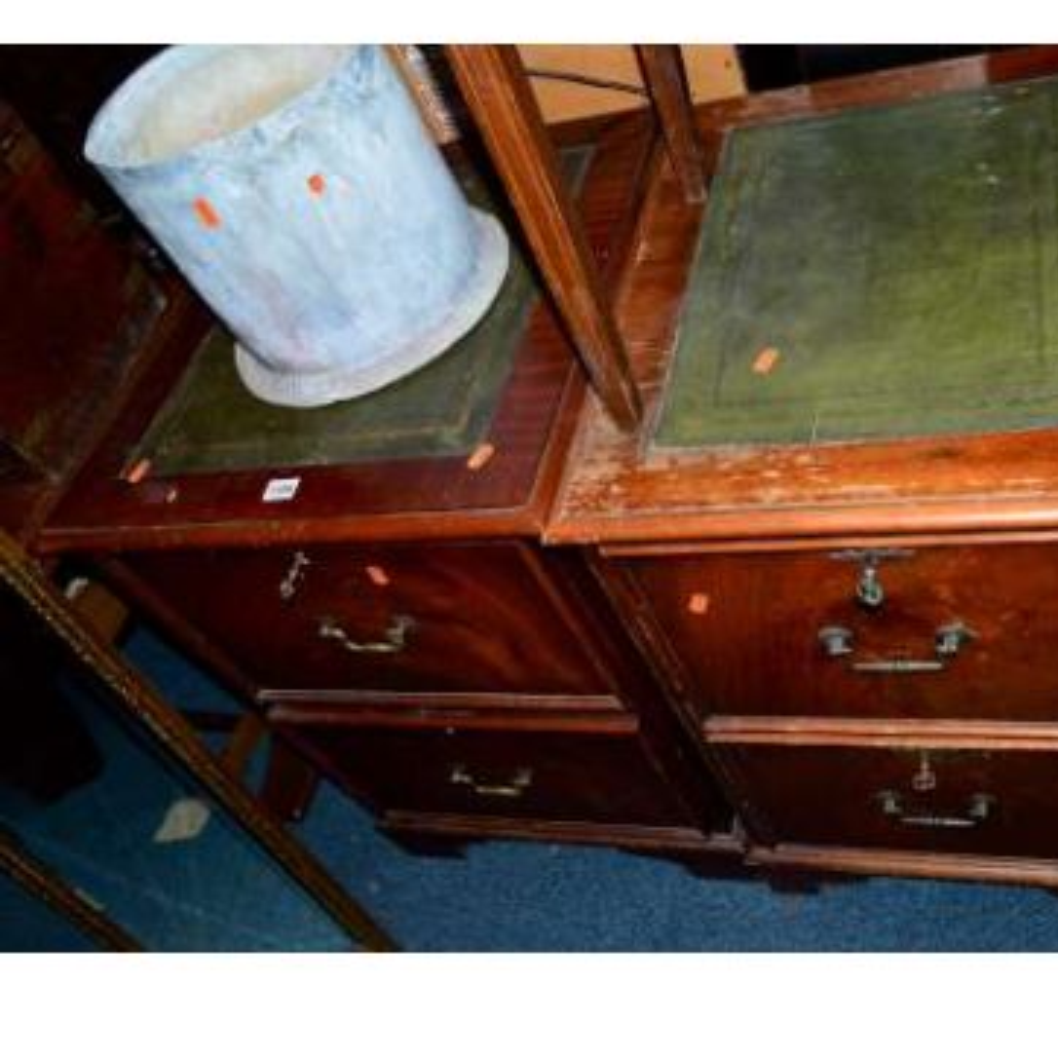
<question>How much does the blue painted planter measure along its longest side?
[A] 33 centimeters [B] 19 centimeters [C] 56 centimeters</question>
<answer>A</answer>
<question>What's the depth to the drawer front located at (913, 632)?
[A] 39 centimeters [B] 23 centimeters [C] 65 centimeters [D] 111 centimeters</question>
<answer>D</answer>
